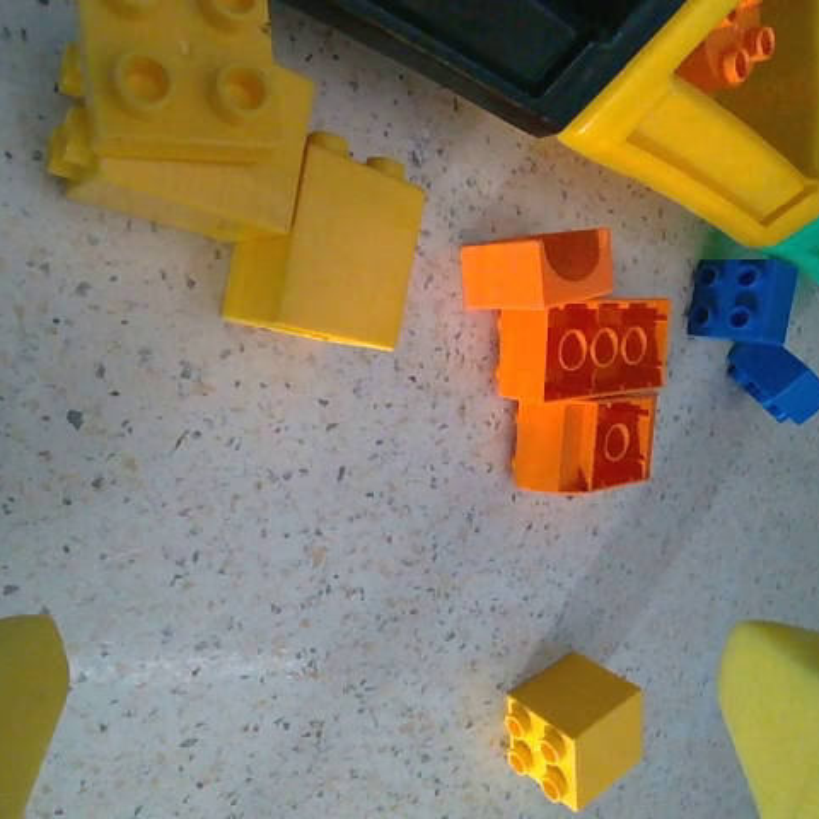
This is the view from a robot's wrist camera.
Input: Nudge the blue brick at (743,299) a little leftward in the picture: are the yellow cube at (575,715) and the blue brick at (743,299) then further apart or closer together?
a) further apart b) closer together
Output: b
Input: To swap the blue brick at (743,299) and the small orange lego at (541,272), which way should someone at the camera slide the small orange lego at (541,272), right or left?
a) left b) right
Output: b
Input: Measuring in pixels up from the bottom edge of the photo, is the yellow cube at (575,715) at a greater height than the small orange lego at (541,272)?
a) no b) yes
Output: a
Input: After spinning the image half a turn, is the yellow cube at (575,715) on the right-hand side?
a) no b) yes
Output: a
